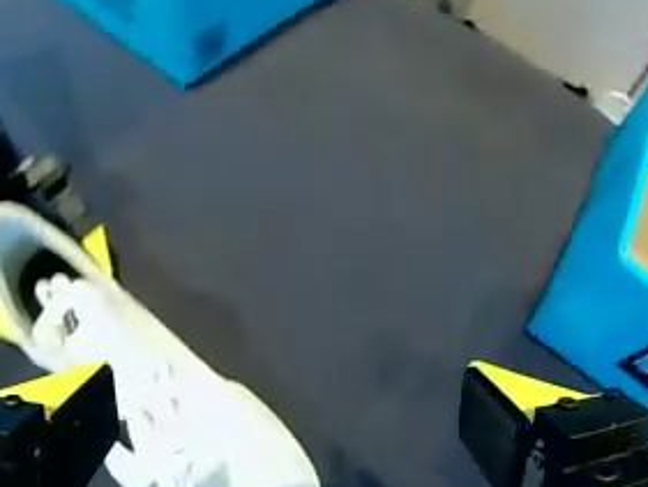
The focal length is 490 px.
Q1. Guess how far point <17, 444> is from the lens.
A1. Approximately 6.6 cm

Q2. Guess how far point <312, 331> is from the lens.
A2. Approximately 37.8 cm

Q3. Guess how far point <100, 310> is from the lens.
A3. Approximately 26.4 cm

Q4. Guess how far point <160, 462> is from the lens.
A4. Approximately 24.9 cm

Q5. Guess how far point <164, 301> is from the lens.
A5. Approximately 37.4 cm

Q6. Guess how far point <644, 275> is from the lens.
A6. Approximately 26.8 cm

